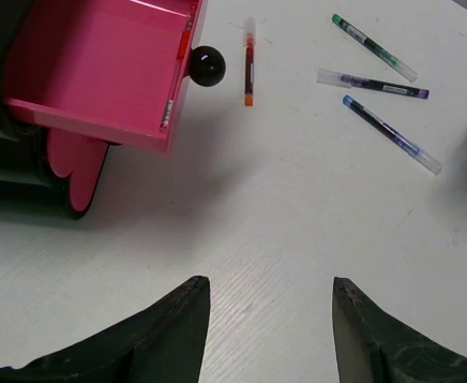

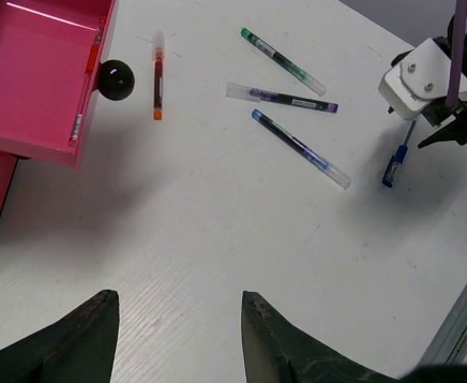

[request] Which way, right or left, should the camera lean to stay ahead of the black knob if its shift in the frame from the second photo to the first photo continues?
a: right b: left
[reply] a
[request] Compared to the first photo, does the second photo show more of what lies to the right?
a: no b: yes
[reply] b
